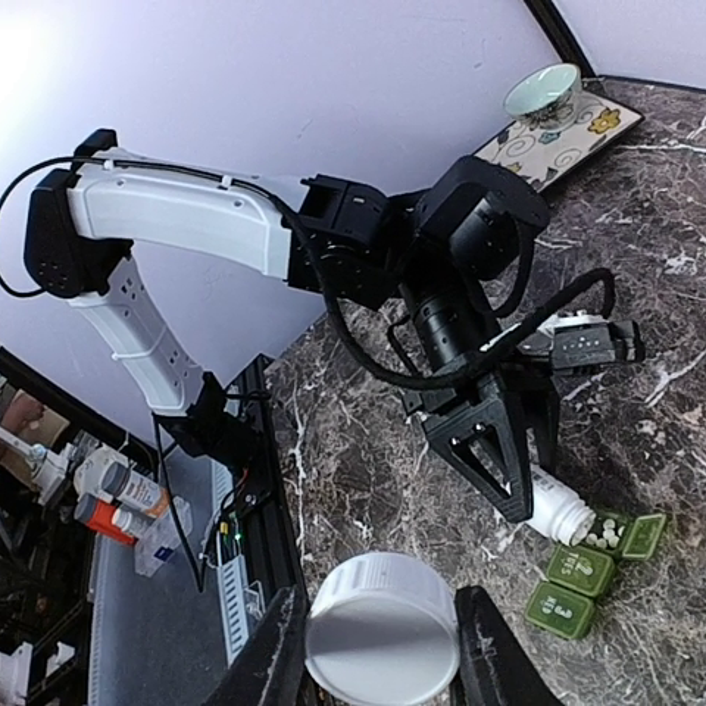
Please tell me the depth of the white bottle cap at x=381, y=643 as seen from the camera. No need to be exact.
approx. 8 cm
